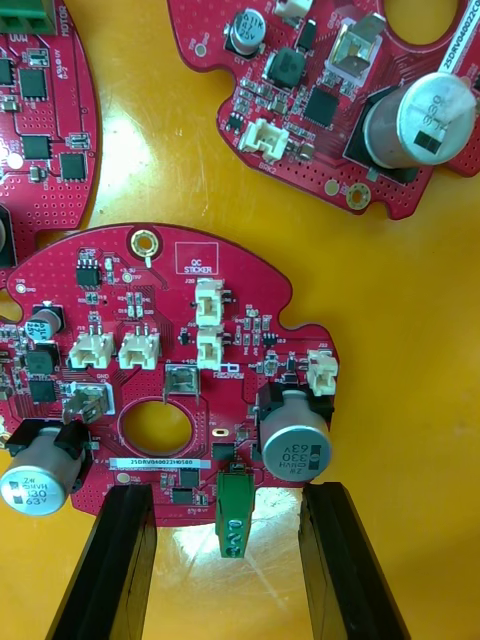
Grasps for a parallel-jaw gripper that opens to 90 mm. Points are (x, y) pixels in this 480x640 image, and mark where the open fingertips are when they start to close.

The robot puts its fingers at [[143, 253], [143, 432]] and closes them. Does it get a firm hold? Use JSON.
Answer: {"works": true}

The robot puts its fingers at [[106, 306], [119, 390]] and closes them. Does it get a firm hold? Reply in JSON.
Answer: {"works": true}

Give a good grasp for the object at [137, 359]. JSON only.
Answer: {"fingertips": [[111, 293], [123, 400]]}

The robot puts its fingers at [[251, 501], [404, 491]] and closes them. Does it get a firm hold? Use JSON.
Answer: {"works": false, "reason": "finger_hits_object"}

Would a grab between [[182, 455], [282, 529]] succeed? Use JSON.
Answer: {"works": true}

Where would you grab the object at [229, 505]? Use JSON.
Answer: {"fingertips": [[174, 496], [292, 500]]}

